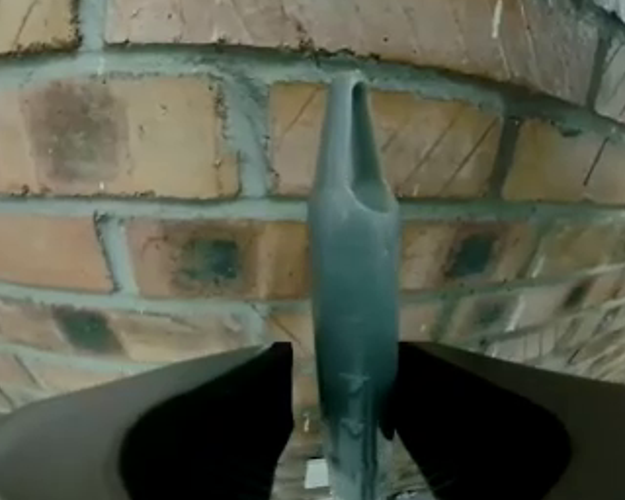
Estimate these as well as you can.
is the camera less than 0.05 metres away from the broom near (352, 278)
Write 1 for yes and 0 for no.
0

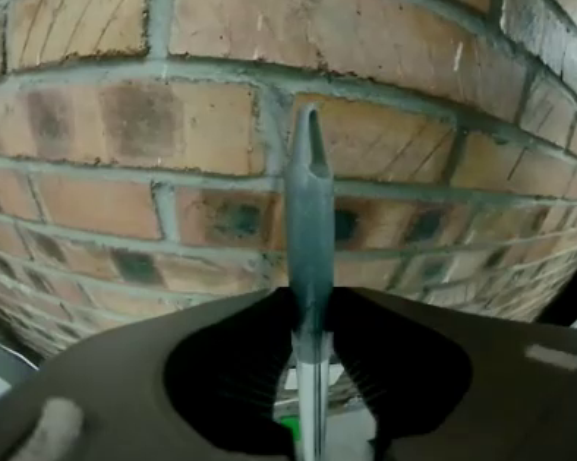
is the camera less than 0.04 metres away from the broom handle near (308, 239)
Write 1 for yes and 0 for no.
0

